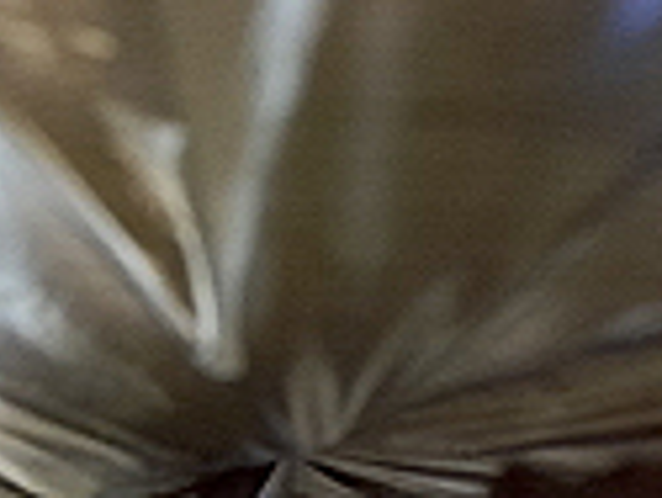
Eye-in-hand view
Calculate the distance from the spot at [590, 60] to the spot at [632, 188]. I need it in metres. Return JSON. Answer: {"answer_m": 0.022}
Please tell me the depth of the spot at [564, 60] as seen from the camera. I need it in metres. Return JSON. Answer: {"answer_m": 0.069}
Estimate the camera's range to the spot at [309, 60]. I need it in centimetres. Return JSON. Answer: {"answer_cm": 7.8}
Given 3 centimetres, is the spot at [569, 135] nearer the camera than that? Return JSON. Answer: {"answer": false}
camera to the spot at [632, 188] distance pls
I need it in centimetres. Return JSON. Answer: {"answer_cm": 7.6}
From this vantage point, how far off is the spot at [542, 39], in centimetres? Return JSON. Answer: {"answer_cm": 6.8}
